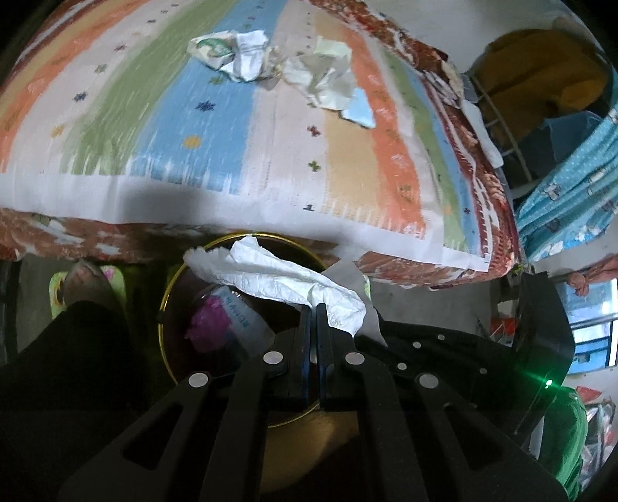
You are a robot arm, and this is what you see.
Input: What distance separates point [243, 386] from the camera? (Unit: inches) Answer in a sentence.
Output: I'd estimate 2.5 inches.
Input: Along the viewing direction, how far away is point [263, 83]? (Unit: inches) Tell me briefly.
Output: Approximately 10.6 inches.
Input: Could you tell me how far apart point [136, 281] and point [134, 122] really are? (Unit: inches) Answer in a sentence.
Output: It's about 15.5 inches.
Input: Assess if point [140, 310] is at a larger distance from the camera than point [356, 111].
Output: yep
